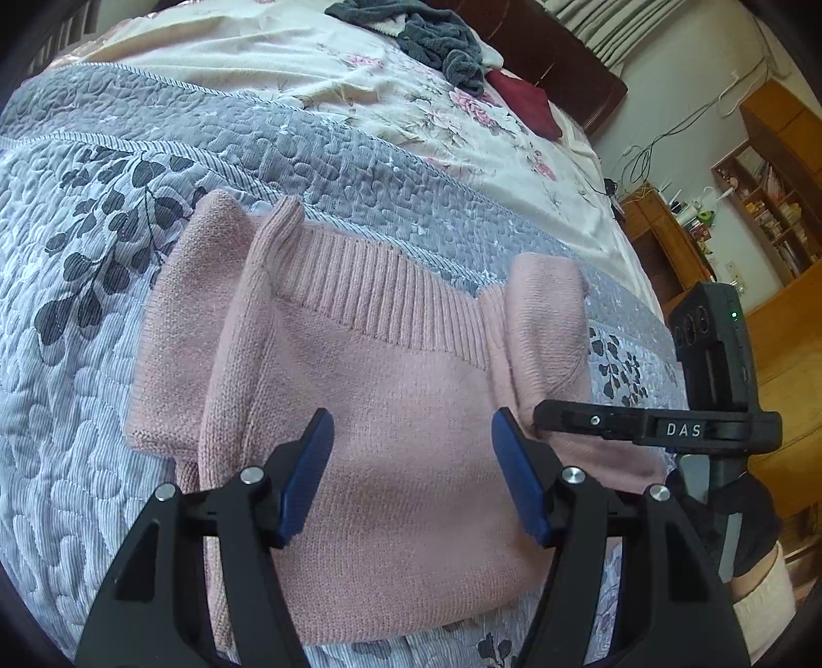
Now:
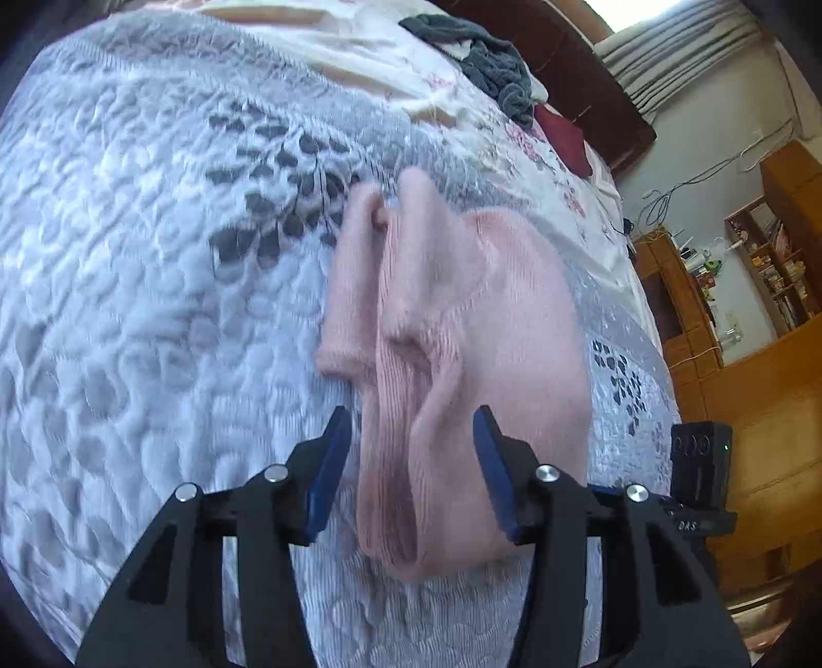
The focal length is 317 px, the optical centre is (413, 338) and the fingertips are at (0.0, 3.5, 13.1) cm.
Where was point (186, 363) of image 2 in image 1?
[31, 451]
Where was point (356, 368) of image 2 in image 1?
[155, 446]
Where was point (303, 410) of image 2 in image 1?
[121, 492]
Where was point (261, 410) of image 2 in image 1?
[86, 494]
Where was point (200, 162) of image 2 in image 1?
[45, 233]
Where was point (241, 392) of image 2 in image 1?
[69, 476]
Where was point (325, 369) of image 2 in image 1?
[133, 447]
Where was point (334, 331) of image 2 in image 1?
[135, 402]
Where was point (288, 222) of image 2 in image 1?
[109, 275]
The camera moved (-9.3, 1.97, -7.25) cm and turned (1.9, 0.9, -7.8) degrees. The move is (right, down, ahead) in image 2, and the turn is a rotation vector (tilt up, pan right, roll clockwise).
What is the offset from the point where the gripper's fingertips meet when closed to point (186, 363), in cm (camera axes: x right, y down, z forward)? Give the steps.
In image 1: (31, 451)
Lens distortion: too large to triangulate
Estimated depth: about 12.0 cm
Right of the camera: about -10.6 cm
Down from the camera: about 1.2 cm
From the fingertips = (right, down, depth) - fingertips = (-10.6, 1.2, 12.0) - (0.0, 3.5, 13.1) = (-10.6, -2.3, -1.1) cm
If I closed now, would that point be between the fingertips? no
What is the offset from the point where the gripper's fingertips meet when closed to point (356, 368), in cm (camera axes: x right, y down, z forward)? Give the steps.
In image 1: (155, 446)
Lens distortion: too large to triangulate
Estimated depth: about 17.1 cm
Right of the camera = (x - centre x) * depth / focal length = (356 - 413) * 17.1 / 317 = -3.1 cm
Down from the camera = (y - centre y) * depth / focal length = (368 - 338) * 17.1 / 317 = 1.6 cm
From the fingertips = (right, down, depth) - fingertips = (-3.1, 1.6, 17.1) - (0.0, 3.5, 13.1) = (-3.1, -1.9, 4.0) cm
If I closed now, would that point be between the fingertips? no
